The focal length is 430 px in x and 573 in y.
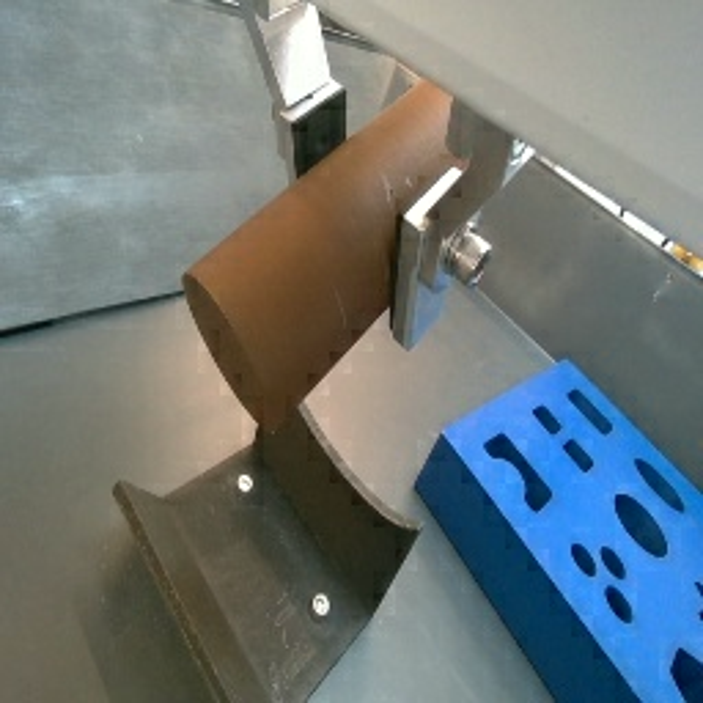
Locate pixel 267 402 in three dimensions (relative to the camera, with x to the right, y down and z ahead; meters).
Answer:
(-0.020, 0.010, 0.115)

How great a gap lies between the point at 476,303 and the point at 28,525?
0.513 m

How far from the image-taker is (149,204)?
14.50 inches

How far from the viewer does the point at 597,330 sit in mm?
535

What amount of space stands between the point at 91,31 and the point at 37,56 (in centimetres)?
4.8

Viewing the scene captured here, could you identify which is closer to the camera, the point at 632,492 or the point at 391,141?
the point at 391,141

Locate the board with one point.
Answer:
[591, 536]

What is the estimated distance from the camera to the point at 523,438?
1.137 ft

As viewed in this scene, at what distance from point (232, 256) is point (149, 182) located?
306 millimetres

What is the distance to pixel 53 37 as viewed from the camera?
0.327m

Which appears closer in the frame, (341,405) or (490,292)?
(341,405)

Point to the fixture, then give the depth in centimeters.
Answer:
(262,564), 25.5 centimeters

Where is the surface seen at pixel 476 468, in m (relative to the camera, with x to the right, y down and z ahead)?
(0.095, 0.062, 0.305)

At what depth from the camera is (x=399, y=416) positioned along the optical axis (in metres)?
0.392

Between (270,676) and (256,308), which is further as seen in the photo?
(270,676)

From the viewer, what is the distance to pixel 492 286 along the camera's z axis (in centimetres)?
60.2

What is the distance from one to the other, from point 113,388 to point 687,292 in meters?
0.587

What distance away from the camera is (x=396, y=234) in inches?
4.85

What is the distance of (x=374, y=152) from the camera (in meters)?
0.128
